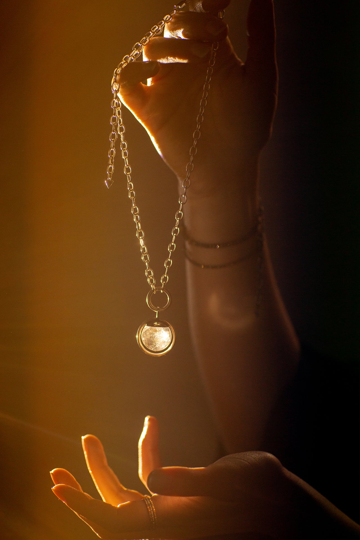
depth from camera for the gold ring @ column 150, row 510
About 24.2 centimetres.

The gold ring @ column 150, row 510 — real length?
That's around 2.2 centimetres.

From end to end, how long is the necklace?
About 27.7 centimetres, I think.

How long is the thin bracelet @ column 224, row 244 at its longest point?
Roughly 6.7 centimetres.

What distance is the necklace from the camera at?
I'd say 31.7 centimetres.

